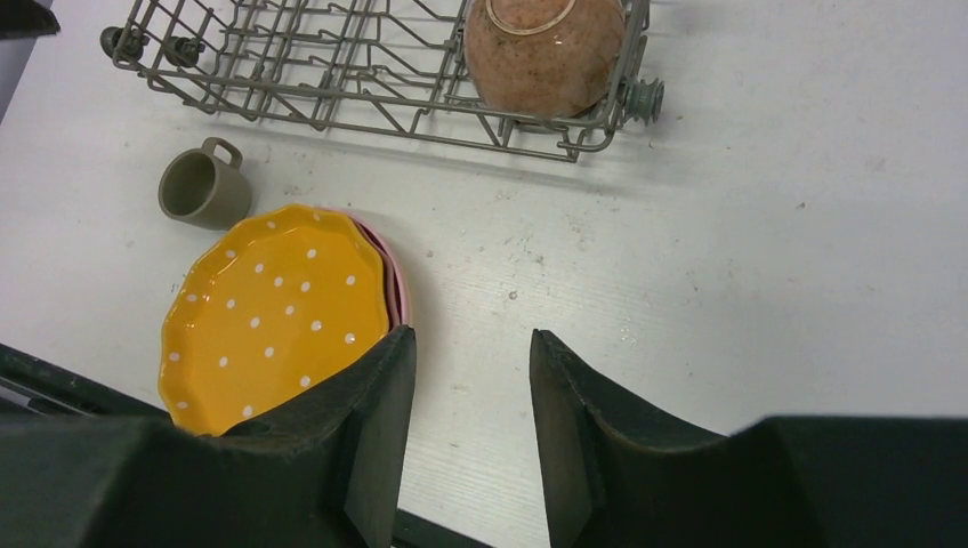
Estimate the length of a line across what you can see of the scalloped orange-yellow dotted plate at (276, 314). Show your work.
Physical size ≈ 19.1 cm
Opposite edges: (160, 369), (373, 250)
Size in the image = √((373 - 160)² + (369 - 250)²) = 244 px
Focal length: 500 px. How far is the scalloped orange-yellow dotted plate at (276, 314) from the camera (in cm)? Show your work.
Depth = focal length · physical size / size in the image = 500 · 19.1 / 244 = 39.1 cm
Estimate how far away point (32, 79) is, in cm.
61.9
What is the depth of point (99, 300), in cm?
50.3
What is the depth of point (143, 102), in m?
0.551
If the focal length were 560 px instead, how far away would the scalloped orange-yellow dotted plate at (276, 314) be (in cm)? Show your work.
Depth = focal length · physical size / size in the image = 560 · 19.1 / 244 = 43.8 cm
